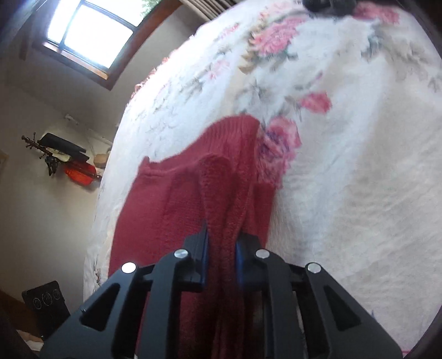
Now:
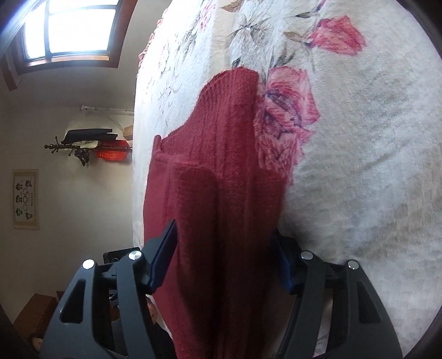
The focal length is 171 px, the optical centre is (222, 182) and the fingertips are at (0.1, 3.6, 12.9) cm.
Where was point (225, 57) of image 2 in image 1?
[232, 106]
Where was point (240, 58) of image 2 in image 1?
[246, 109]
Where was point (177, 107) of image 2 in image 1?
[171, 141]
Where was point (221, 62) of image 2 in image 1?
[228, 110]
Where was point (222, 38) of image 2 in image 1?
[233, 92]
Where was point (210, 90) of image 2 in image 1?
[217, 127]
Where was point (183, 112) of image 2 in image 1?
[178, 145]
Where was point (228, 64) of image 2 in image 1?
[234, 112]
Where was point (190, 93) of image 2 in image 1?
[189, 131]
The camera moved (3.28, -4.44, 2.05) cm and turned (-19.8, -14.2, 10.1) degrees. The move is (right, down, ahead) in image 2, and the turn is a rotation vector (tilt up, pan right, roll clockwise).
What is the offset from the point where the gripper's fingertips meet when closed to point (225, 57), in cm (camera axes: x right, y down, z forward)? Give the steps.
Match in image 1: (232, 106)
Lens distortion: too large to triangulate
Estimated depth ≈ 13.5 cm
Right of the camera ≈ 0.3 cm
Down from the camera ≈ -12.3 cm
Offset = (right, down, depth) − fingertips = (0.3, -12.3, 13.5) − (0.1, 3.6, 12.9) = (0.2, -15.9, 0.6) cm
Would closing now pinch that exact spot? no
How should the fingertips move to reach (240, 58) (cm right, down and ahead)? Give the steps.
Match in image 1: (246, 109)
Lens distortion: too large to triangulate
Estimated depth ≈ 11.7 cm
Right of the camera ≈ 1.6 cm
Down from the camera ≈ -10.5 cm
Offset = (right, down, depth) − fingertips = (1.6, -10.5, 11.7) − (0.1, 3.6, 12.9) = (1.5, -14.1, -1.2) cm
Would closing now pinch that exact spot? no
